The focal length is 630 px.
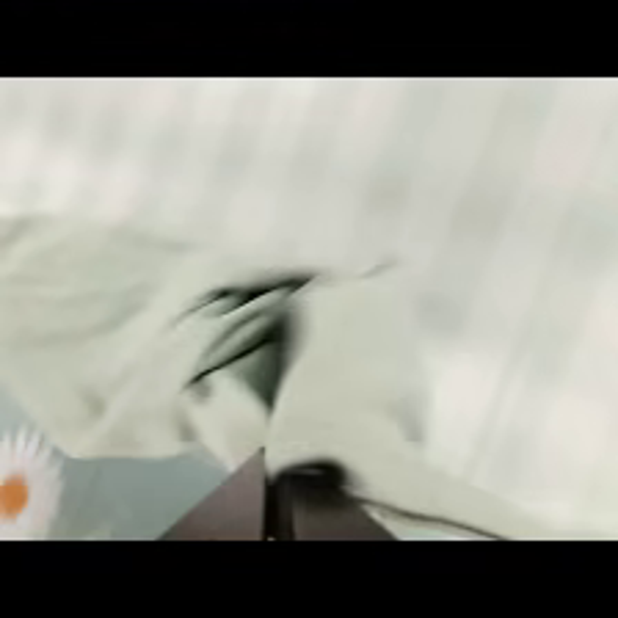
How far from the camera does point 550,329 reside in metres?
0.46

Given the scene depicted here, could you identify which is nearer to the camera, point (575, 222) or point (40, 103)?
point (575, 222)

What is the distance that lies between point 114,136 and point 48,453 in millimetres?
315

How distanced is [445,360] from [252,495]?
36.0 centimetres

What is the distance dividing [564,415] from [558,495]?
0.06 meters

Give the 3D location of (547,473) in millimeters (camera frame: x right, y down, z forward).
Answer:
(197, 92, 446)

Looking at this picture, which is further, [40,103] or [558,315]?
[40,103]

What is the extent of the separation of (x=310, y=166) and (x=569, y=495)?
0.33 m

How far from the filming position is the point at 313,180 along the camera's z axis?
541 millimetres

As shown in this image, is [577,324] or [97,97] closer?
[577,324]

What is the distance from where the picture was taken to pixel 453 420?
1.560ft

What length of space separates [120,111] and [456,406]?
0.42m

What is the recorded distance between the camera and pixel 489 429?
0.47 metres

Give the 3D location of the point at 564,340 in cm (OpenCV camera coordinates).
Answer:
(21.2, -0.2, 45.4)

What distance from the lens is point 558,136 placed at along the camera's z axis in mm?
464

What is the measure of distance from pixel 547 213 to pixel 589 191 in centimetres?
3.0

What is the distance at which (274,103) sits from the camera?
563 mm

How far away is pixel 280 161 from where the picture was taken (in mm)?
553

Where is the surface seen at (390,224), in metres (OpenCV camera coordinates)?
(0.099, -0.096, 0.514)

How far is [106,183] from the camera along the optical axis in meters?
0.57

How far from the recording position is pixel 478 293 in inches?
18.95
